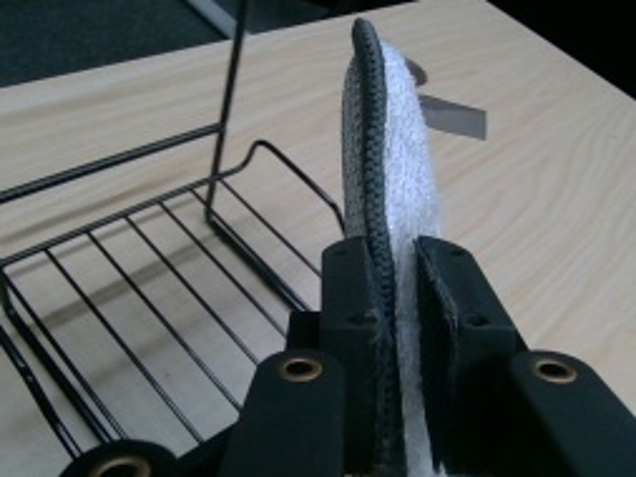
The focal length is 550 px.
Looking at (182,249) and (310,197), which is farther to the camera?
(310,197)

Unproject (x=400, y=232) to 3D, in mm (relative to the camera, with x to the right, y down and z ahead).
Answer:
(16, -1, 107)

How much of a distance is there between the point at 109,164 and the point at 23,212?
84 mm

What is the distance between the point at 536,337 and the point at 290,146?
194 millimetres

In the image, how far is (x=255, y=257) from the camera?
289mm

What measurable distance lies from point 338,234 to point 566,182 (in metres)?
0.22

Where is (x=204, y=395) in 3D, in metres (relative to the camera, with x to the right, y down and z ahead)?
(-0.048, 0.067, 0.235)

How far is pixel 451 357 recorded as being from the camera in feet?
0.25

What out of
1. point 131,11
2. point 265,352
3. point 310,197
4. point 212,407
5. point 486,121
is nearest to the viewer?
point 212,407

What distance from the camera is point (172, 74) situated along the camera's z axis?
380mm

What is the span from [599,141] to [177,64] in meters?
0.38

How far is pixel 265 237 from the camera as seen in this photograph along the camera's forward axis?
303 mm

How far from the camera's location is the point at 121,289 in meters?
0.26

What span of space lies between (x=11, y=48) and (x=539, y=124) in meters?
1.46

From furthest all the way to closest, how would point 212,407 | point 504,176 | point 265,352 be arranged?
1. point 504,176
2. point 265,352
3. point 212,407

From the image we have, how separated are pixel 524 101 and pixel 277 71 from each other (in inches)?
9.37

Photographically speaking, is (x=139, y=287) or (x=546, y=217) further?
(x=546, y=217)

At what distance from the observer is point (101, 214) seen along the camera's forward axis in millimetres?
285

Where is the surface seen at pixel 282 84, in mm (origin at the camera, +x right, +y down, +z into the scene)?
(-26, -115, 410)

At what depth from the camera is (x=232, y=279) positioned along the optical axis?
0.28 metres

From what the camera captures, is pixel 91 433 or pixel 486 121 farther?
pixel 486 121

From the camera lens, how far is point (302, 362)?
0.07 meters

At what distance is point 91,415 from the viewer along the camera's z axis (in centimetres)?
21.6
